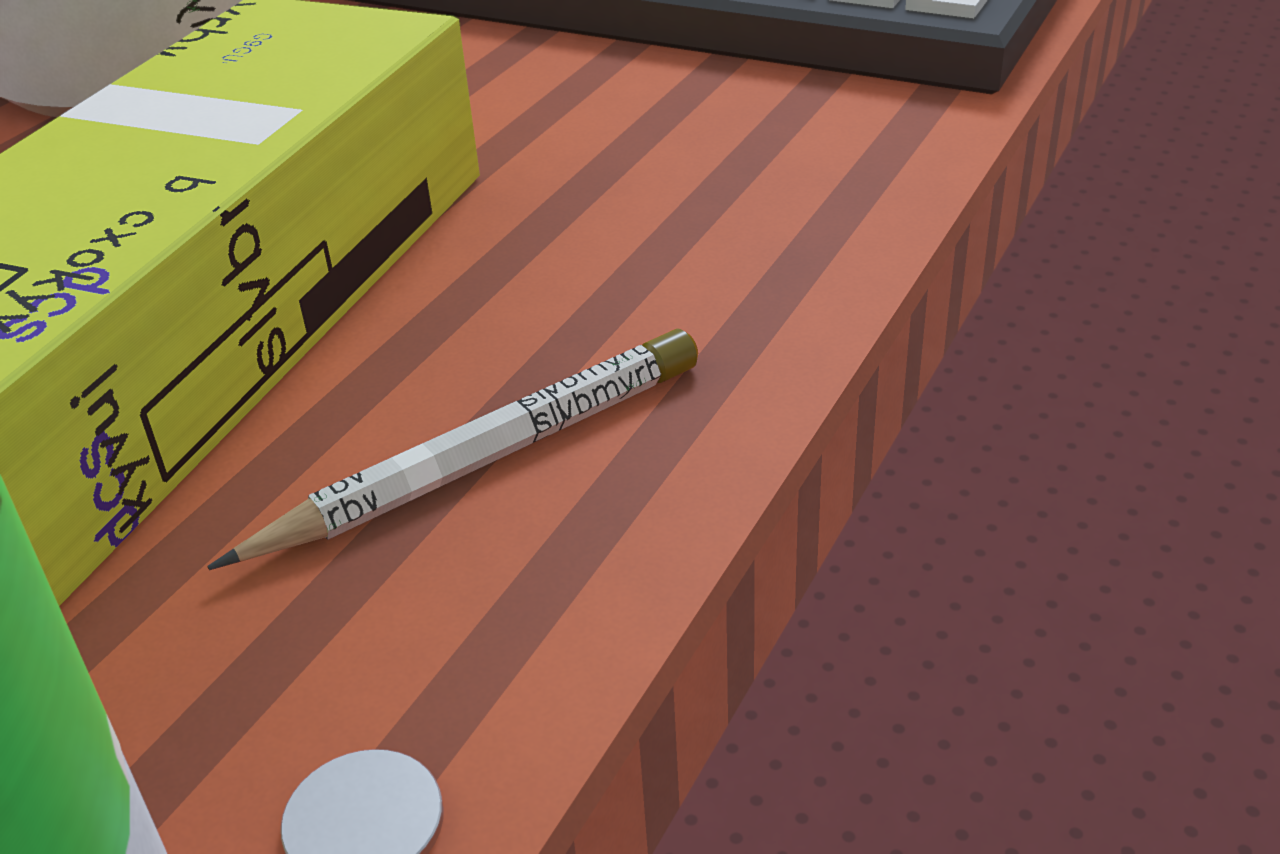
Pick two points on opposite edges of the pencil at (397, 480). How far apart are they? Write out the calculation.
True size ≈ 8.4 cm
Edges: (208, 566), (696, 345)
Size in the image = √((696 - 208)² + (566 - 345)²) = 536 px
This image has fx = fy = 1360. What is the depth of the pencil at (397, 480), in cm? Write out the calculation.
Depth = focal length × true size / size in the image = 1360 × 8.4 / 536 = 21.3 cm
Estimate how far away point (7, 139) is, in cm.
31.5
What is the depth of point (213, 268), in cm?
20.9
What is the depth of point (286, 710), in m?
0.175
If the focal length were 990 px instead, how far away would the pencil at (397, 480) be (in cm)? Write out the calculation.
Depth = focal length × true size / size in the image = 990 × 8.4 / 536 = 15.5 cm
